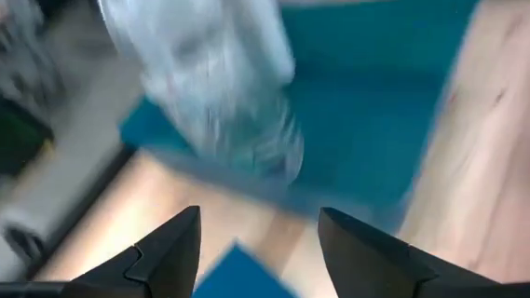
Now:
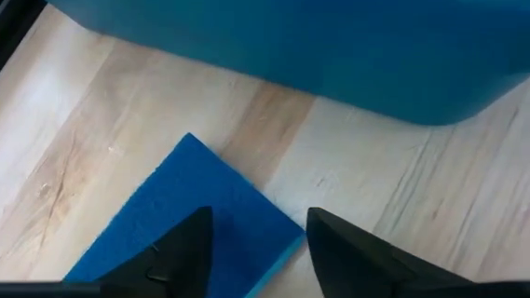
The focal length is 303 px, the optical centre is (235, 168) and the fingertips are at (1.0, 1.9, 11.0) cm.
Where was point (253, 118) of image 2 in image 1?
[273, 232]
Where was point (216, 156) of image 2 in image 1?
[251, 259]
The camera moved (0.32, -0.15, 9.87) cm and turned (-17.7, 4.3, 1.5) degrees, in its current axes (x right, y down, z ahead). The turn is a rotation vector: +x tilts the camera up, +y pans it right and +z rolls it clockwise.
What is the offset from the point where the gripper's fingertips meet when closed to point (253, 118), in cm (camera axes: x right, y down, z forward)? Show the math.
Same point in image 1: (273, 232)
Lens distortion: small
Corrected for the turn = (273, 232) rotated by (17.7, -4.3, -1.5) degrees = (250, 137)
Parallax in y = 137 - 118 = 19 px
Pixels from centre = 137 - 168 = -31 px
Depth = (focal length * move down - pixels from centre * move ahead) / parallax = (303 * (-0.15) - (-31) * 9.87) / 19 = (-45.45 - (-305.97)) / 19 = 260.52 / 19 = 13.7 cm
Right of the camera = (x - centre x) * depth / focal length = (253 - 235) * 13.7 / 303 = 0.8 cm
Down from the camera = (y - centre y) * depth / focal length = (118 - 168) * 13.7 / 303 = -2.3 cm
Offset = (right, down, depth) - fingertips = (0.8, -2.3, 13.7) - (1.0, 1.9, 11.0) = (-0.2, -4.2, 2.7) cm
Between the fingers? no
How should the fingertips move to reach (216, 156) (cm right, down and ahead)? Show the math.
Same point in image 1: (251, 259)
Lens distortion: small
Corrected for the turn = (251, 259) rotated by (17.7, -4.3, -1.5) degrees = (229, 163)
Parallax in x = 229 - 216 = 13 px
Pixels from centre = 229 - 235 = -6 px
Depth = (focal length * move right - pixels from centre * move ahead) / parallax = (303 * 0.32 - (-6) * 9.87) / 13 = (96.96 - (-59.22)) / 13 = 156.18 / 13 = 12.0 cm
Right of the camera = (x - centre x) * depth / focal length = (216 - 235) * 12.0 / 303 = -0.8 cm
Down from the camera = (y - centre y) * depth / focal length = (156 - 168) * 12.0 / 303 = -0.5 cm
Offset = (right, down, depth) - fingertips = (-0.8, -0.5, 12.0) - (1.0, 1.9, 11.0) = (-1.8, -2.4, 1.0) cm
Between the fingers? no
